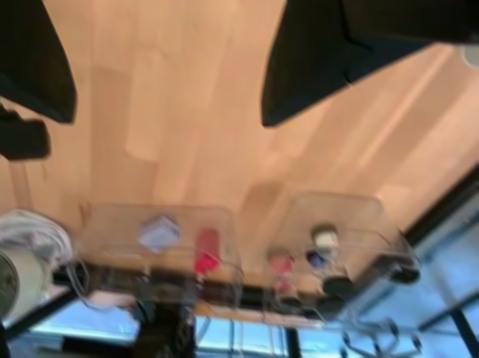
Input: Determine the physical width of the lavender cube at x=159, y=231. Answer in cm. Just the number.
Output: 5.7
